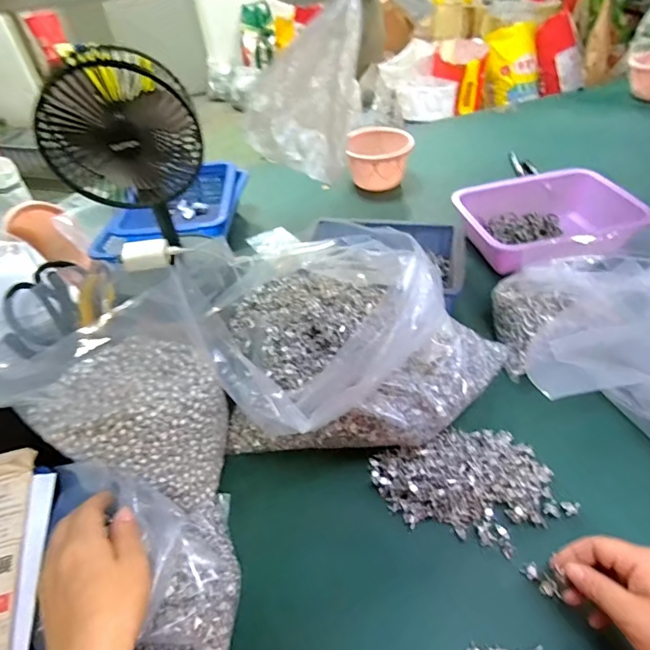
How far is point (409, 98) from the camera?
2136 millimetres

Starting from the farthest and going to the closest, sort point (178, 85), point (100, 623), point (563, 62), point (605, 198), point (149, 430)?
point (563, 62)
point (605, 198)
point (178, 85)
point (149, 430)
point (100, 623)

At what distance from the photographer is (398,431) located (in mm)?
460

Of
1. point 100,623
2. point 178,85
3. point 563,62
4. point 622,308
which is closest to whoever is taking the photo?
point 100,623

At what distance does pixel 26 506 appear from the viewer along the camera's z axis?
0.383 meters

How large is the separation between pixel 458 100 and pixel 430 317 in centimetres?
216.3

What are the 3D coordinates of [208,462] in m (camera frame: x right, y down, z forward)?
(-0.118, 0.139, 0.453)

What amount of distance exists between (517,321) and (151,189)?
47.7cm

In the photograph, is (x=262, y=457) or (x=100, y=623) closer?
(x=100, y=623)

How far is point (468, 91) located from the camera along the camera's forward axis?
7.033 ft

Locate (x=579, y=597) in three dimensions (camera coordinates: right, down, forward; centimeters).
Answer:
(20.3, 21.7, 35.5)

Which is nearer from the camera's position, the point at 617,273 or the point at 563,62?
the point at 617,273

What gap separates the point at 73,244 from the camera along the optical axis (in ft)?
2.473

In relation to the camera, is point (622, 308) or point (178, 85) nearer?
point (178, 85)

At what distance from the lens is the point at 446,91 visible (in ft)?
7.087

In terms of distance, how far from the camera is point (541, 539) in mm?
422

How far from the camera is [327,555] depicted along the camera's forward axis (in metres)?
0.434

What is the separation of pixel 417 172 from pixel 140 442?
122.1 centimetres

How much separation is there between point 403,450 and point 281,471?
0.447 ft

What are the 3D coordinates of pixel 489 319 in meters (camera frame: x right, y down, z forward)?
(0.234, -0.007, 0.632)

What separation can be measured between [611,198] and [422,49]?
1931mm

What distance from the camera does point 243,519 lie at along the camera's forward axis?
1.499 ft

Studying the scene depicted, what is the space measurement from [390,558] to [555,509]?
17.0cm
